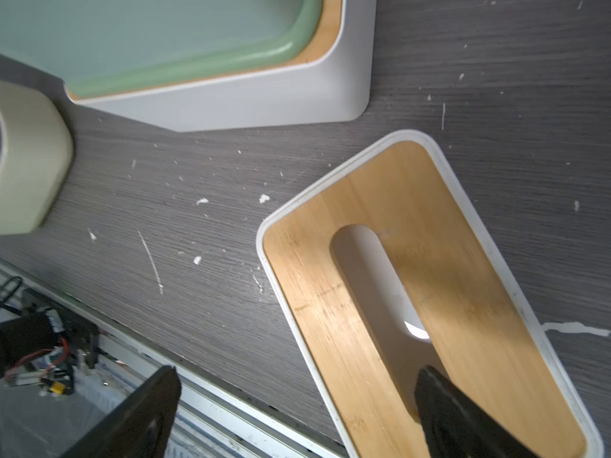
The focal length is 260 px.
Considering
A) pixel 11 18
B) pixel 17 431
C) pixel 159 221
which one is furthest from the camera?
pixel 17 431

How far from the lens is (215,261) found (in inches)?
10.72

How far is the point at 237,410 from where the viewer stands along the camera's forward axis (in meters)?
0.28

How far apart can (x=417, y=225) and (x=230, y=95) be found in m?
0.13

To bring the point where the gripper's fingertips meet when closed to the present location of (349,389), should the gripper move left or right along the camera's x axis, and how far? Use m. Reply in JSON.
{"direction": "right", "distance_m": 0.029}

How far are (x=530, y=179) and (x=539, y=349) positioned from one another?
97 mm

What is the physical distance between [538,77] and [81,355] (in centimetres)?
57.2

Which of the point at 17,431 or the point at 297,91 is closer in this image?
the point at 297,91

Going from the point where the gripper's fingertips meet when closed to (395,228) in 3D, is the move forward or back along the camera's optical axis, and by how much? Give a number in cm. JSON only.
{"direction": "forward", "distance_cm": 4.9}

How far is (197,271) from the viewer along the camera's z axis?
284 mm

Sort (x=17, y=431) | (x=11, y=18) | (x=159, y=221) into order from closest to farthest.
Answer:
(x=11, y=18) < (x=159, y=221) < (x=17, y=431)

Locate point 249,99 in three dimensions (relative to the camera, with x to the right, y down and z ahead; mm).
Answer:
(-35, -75, 160)

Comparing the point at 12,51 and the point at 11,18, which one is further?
the point at 12,51

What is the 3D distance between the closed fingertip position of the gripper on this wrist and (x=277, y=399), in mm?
198

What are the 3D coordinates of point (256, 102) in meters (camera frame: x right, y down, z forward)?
(-0.032, -0.077, 0.167)

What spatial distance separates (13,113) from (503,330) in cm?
50.4

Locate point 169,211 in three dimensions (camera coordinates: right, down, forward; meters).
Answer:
(-0.156, -0.019, 0.292)

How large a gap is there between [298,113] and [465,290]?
0.15 metres

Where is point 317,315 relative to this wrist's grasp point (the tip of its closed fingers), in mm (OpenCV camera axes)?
(9, 1, 72)

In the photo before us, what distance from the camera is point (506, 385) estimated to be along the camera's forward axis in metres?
0.13

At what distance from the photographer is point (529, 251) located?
168 mm

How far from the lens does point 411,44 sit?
0.601 ft

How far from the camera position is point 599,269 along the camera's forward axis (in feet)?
0.51

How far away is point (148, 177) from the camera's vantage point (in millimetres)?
300

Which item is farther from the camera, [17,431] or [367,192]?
[17,431]

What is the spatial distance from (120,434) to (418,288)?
5.31 inches

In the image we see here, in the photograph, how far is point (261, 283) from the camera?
25.3 cm
